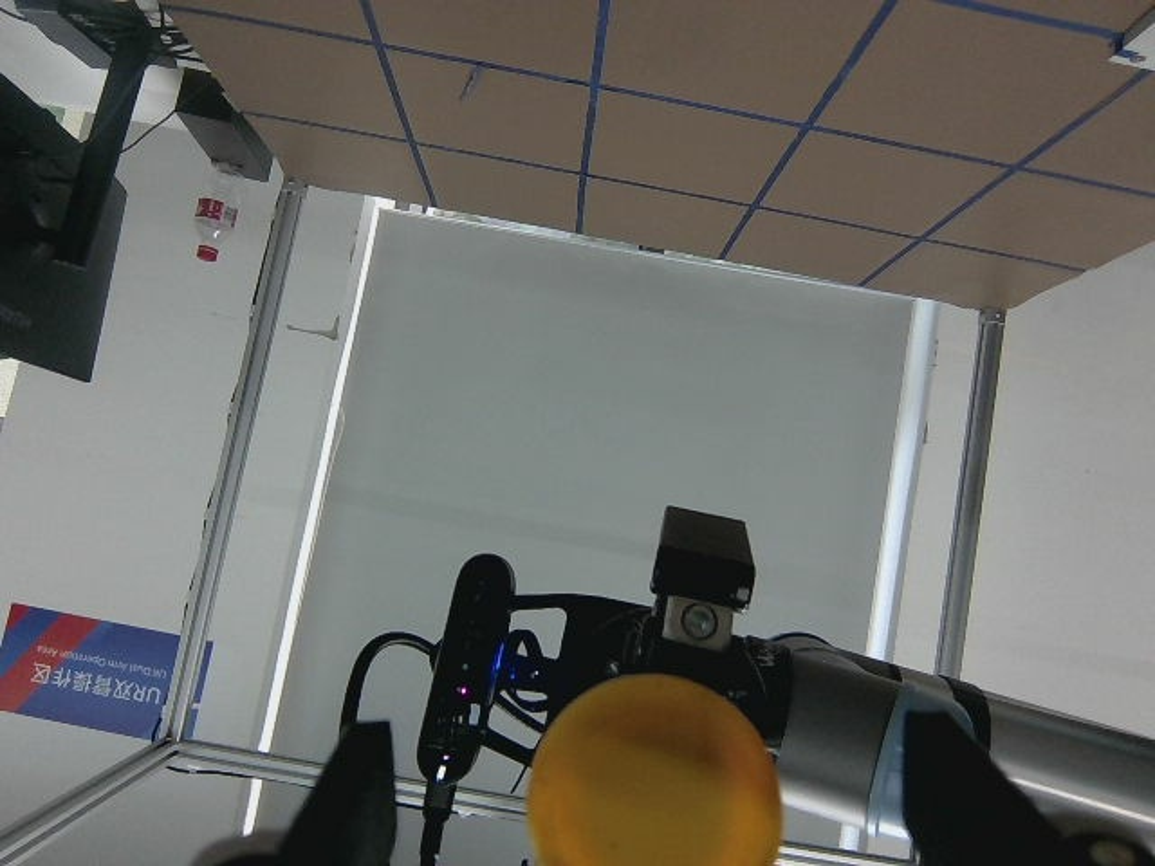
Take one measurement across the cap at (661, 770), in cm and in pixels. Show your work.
True size ~ 4.1 cm
Edges: (533, 770), (775, 770)
Apparent size = 775 - 533 = 242 px
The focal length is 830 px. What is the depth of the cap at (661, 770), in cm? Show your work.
Distance = focal length * true size / apparent size = 830 * 4.1 / 242 = 14.1 cm
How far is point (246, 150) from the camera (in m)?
1.286
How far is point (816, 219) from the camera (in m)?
1.170
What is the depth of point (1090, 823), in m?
0.509
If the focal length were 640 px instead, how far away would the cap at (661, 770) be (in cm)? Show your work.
Distance = focal length * true size / apparent size = 640 * 4.1 / 242 = 10.8 cm
